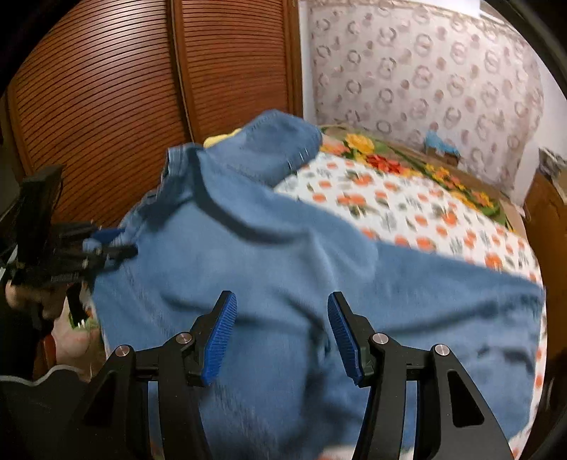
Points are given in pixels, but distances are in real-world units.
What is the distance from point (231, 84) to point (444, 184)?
122.6 centimetres

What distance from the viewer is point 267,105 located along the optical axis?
3.630 feet

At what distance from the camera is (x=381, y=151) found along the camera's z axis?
4.033 ft

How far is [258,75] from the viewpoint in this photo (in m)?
0.951

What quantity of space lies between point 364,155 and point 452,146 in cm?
100.1

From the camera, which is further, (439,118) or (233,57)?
(439,118)

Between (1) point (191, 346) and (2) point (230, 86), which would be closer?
(1) point (191, 346)

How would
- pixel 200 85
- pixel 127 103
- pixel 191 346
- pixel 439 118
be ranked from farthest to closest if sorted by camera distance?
pixel 439 118 > pixel 200 85 > pixel 127 103 > pixel 191 346

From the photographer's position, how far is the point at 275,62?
98.8 cm

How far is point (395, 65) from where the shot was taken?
122.6 cm

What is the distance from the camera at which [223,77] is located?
0.806 meters

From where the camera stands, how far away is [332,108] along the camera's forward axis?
185.3 centimetres

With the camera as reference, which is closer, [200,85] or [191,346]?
[191,346]

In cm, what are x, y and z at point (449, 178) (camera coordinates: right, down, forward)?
(97.9, -38.9, 103.2)

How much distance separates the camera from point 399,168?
1.065m

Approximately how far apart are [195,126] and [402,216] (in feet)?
2.966

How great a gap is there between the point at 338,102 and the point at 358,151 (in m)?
1.000

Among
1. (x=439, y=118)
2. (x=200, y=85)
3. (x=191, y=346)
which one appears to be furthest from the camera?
(x=439, y=118)

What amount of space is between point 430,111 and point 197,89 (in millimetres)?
1709

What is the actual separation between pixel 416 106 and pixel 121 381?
208.9cm

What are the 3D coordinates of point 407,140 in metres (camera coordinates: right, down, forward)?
(1.059, -0.892, 1.587)

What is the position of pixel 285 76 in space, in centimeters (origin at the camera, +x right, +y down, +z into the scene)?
(-0.3, -102.6, 110.0)

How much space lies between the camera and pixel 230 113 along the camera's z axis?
94.8 centimetres
